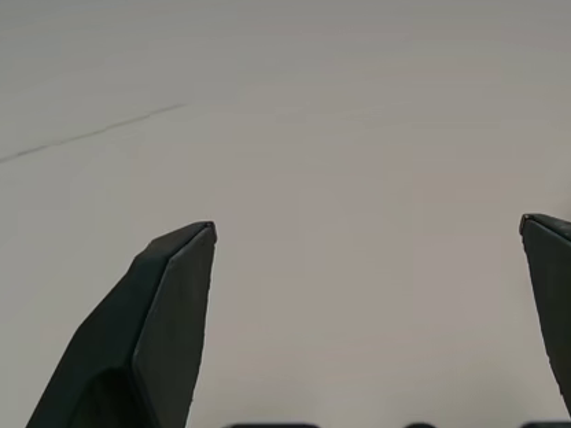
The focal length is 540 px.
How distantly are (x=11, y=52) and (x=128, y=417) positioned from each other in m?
0.557

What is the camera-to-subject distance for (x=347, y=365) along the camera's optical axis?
0.216m

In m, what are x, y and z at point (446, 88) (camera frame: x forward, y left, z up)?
(0.389, -0.118, 0.092)

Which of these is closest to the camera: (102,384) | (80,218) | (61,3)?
(102,384)

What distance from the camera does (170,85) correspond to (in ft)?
1.464

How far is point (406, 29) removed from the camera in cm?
47.9

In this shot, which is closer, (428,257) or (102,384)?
(102,384)

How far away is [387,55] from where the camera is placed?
444 mm

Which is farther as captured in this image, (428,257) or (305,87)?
(305,87)

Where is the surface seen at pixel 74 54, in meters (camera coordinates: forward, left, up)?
(0.525, 0.198, 0.151)

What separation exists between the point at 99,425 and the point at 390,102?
0.339m

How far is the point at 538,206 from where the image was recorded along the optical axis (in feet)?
0.901

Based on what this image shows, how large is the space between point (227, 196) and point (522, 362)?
18.1cm

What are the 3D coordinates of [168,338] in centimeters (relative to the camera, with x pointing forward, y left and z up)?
(9.5, 2.0, -2.2)

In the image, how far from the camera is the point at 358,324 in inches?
9.10

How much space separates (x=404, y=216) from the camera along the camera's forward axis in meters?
0.283

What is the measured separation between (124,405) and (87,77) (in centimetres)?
44.6

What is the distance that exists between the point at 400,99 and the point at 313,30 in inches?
6.13

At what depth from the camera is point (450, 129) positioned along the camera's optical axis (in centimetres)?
34.5

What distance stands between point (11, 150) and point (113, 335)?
35.5 centimetres

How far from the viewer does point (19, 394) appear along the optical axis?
226 mm

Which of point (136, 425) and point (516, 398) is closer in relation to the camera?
point (136, 425)

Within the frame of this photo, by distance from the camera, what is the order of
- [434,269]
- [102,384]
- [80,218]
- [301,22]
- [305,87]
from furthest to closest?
[301,22]
[305,87]
[80,218]
[434,269]
[102,384]
